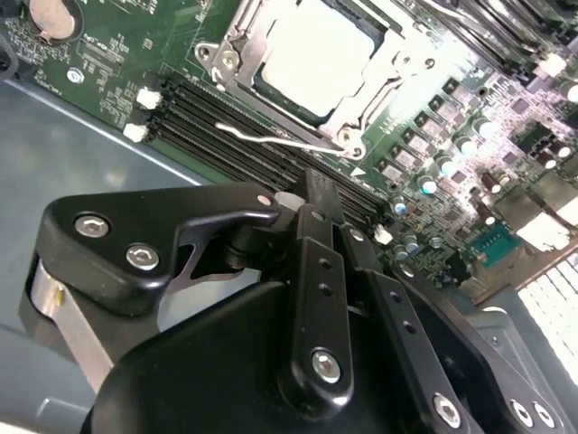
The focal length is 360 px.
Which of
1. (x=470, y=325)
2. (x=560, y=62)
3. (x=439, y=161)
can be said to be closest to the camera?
(x=470, y=325)

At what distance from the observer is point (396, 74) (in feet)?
0.563

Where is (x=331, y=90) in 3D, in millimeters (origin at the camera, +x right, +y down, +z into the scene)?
(22, -60, 174)

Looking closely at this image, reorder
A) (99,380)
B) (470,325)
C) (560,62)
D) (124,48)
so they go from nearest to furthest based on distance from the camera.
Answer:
(99,380), (470,325), (560,62), (124,48)

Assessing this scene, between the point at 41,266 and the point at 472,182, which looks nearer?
the point at 41,266

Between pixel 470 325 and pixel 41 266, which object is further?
pixel 470 325

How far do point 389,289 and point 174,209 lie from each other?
5.9 cm

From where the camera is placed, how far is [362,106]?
0.588 ft

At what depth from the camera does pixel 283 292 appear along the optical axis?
0.278 feet

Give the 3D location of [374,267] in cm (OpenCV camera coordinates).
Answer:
(2.6, 1.6, 10.9)

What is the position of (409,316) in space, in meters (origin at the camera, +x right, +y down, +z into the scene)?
(0.029, 0.025, 0.086)

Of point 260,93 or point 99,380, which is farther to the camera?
point 260,93

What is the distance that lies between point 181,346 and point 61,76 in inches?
7.25

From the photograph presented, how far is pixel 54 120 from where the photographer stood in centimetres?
17.9

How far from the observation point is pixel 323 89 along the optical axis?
17.4cm

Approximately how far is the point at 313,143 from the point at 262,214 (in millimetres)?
100

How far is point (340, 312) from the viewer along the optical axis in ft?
0.254

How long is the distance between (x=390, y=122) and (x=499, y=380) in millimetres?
138

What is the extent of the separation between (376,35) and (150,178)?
132 mm

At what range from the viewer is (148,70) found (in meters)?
0.180

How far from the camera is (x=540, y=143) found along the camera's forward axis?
7.17 inches

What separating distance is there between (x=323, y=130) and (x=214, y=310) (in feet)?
0.439

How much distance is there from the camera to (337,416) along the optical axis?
0.202ft
